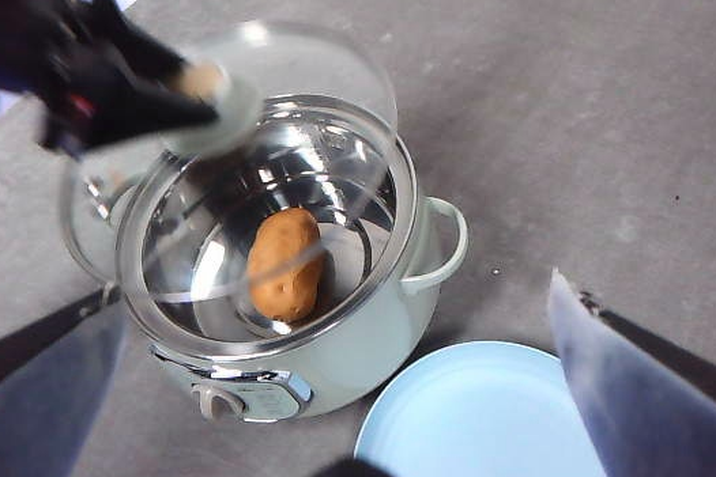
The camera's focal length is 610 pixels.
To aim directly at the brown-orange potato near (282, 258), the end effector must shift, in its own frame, down.
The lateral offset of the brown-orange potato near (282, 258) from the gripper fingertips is 5 centimeters left.
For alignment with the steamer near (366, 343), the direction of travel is right.
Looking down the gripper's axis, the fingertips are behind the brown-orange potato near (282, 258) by 30 centimeters.
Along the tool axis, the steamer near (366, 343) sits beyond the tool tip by 24 centimeters.
